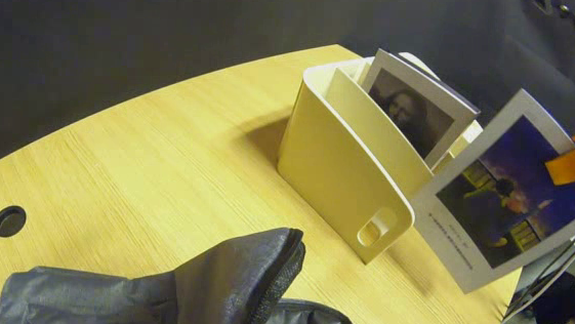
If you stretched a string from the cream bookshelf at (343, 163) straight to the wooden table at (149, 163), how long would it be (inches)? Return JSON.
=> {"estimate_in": 11.0}
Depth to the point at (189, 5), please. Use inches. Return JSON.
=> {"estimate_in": 18.0}
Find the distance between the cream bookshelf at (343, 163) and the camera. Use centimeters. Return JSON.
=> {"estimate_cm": 40.7}
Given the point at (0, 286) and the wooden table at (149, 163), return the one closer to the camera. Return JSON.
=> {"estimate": "point at (0, 286)"}
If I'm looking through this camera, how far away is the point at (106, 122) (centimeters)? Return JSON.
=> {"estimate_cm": 49.5}
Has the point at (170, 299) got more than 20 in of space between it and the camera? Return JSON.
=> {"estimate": false}
